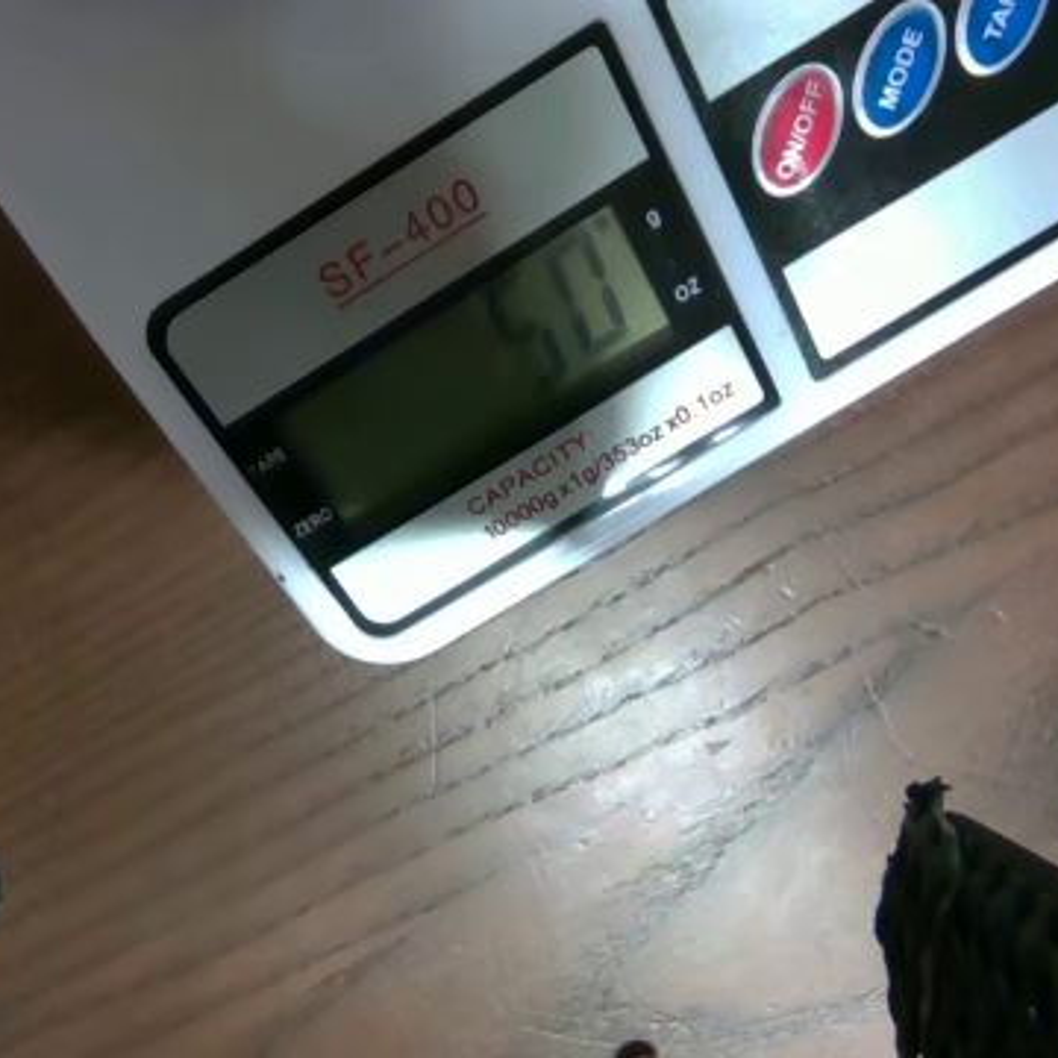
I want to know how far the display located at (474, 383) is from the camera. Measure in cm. about 12.9 centimeters
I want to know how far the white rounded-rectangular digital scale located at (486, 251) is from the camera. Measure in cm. about 12.3 centimeters
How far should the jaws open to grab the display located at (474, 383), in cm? about 2.1 centimeters
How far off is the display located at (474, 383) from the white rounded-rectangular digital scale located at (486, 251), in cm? about 1.7 centimeters
